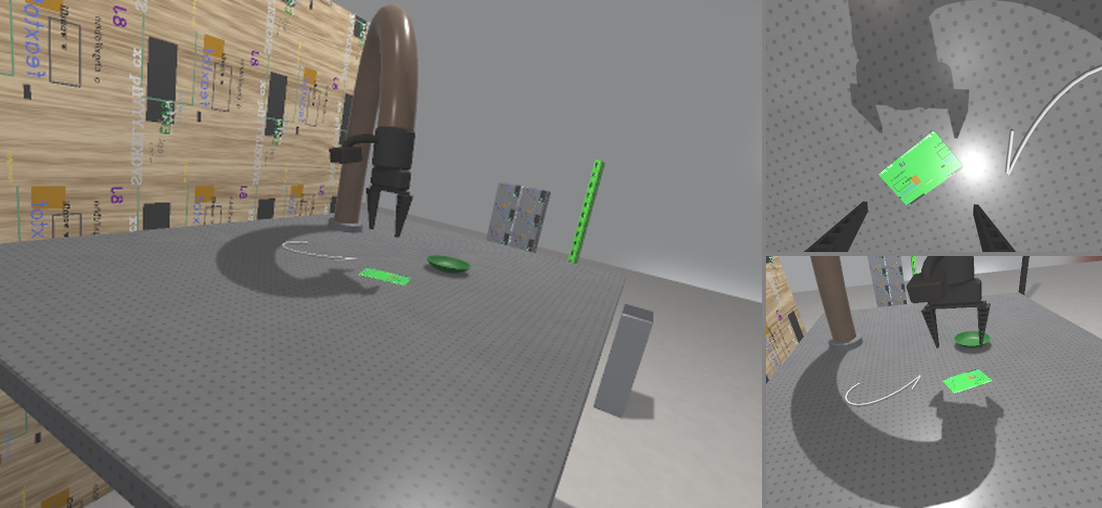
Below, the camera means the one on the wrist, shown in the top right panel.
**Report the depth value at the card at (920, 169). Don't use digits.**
twenty centimetres

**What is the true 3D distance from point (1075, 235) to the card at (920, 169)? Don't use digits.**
nineteen centimetres

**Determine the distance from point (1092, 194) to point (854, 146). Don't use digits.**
twenty-seven centimetres

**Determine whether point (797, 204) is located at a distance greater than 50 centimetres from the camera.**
nope

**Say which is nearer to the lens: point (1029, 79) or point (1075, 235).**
point (1029, 79)

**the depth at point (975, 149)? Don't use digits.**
nineteen centimetres

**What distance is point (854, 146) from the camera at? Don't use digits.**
twenty-one centimetres

